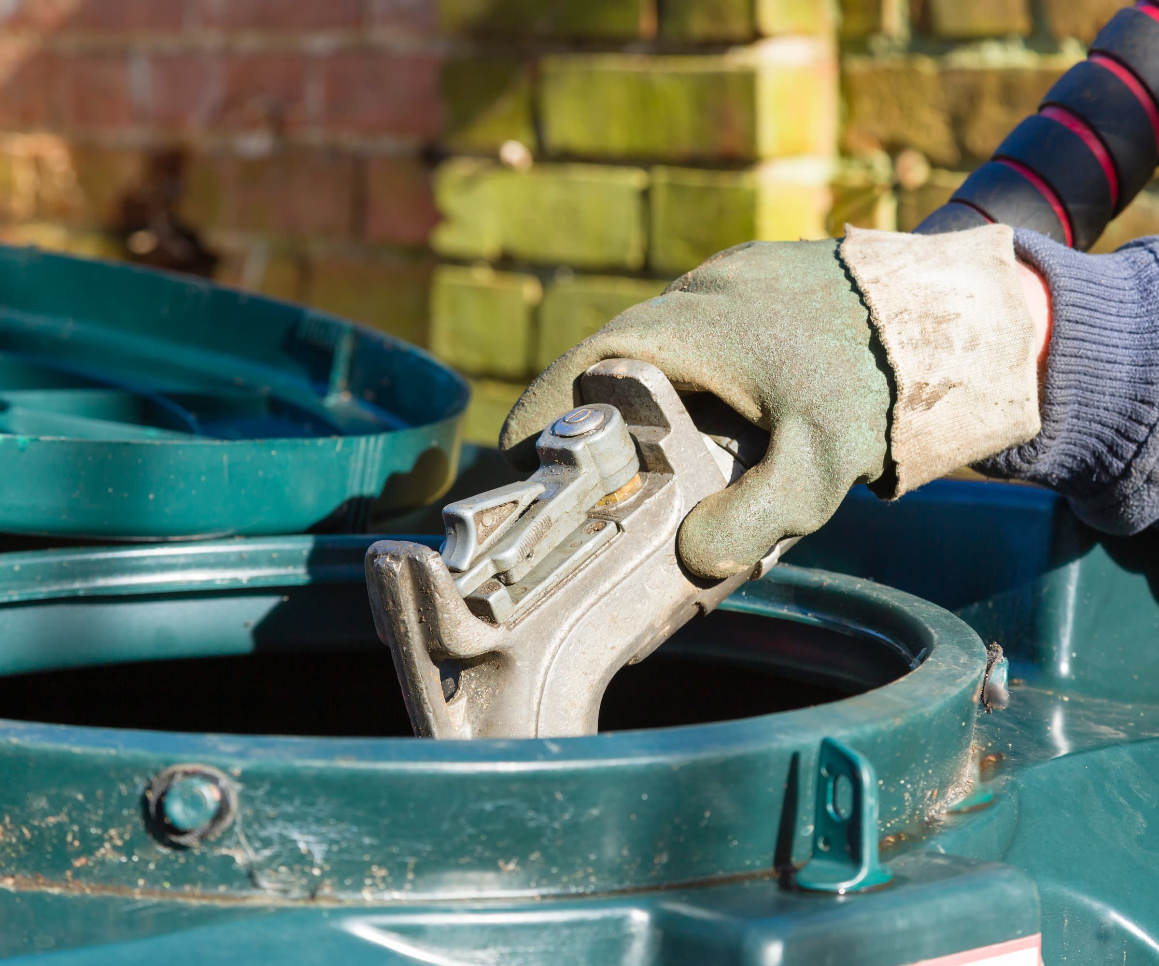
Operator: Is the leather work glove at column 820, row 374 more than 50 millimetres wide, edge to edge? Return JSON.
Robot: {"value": true}
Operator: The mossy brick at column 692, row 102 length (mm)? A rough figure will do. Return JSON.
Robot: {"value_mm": 250}
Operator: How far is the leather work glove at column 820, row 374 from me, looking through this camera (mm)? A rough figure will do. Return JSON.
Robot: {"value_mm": 787}
